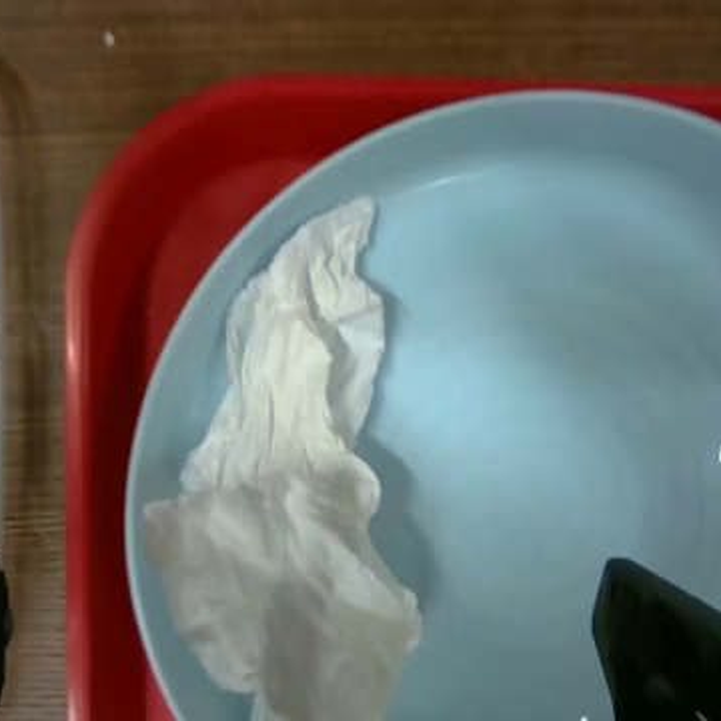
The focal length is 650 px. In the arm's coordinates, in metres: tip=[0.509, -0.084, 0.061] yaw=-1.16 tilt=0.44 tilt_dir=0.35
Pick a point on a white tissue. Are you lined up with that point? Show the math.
White tissue: pixel (291, 499)
Spot straight below the gripper: (296, 508)
Offset right in the image ≈ 0.000 m
Offset up in the image ≈ 0.002 m
Image right, in the arm's axes = (cos(yaw), sin(yaw)) = (cos(-1.16), sin(-1.16)) = (0.399, -0.917)
Image up, in the arm's axes = (-sin(yaw), cos(yaw)) = (0.917, 0.399)
Move = offset right × image right + offset up × image up = 0.000 × (0.399, -0.917) + 0.002 × (0.917, 0.399) = (0.002, 0.001) m
Goal = tip + move = (0.509, -0.084) + (0.002, 0.001) = (0.511, -0.083) m
Distance to move = √(0.002² + 0.001²) = 0.002 m
Lined up (within 0.02 m)? 0.002 < 0.02, so yes
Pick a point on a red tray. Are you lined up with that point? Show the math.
Red tray: pixel (119, 301)
Spot straight below the gripper: (296, 508)
Offset right in the image ≈ -0.041 m
Offset up in the image ≈ 0.048 m
Image right, in the arm's axes = (cos(yaw), sin(yaw)) = (cos(-1.16), sin(-1.16)) = (0.399, -0.917)
Image up, in the arm's axes = (-sin(yaw), cos(yaw)) = (0.917, 0.399)
Move = offset right × image right + offset up × image up = -0.041 × (0.399, -0.917) + 0.048 × (0.917, 0.399) = (0.028, 0.057) m
Goal = tip + move = (0.509, -0.084) + (0.028, 0.057) = (0.537, -0.027) m
Distance to move = √(0.028² + 0.057²) = 0.064 m
Lined up (within 0.02 m)? 0.064 ≥ 0.02, so no
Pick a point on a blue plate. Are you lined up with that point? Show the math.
Blue plate: pixel (607, 343)
Spot straight below the gripper: (296, 508)
Offset right in the image ≈ 0.079 m
Offset up in the image ≈ 0.038 m
Image right, in the arm's axes = (cos(yaw), sin(yaw)) = (cos(-1.16), sin(-1.16)) = (0.399, -0.917)
Image up, in the arm's axes = (-sin(yaw), cos(yaw)) = (0.917, 0.399)
Move = offset right × image right + offset up × image up = 0.079 × (0.399, -0.917) + 0.038 × (0.917, 0.399) = (0.066, -0.057) m
Goal = tip + move = (0.509, -0.084) + (0.066, -0.057) = (0.575, -0.141) m
Distance to move = √(0.066² + (-0.057)²) = 0.087 m
Lined up (within 0.02 m)? 0.087 ≥ 0.02, so no
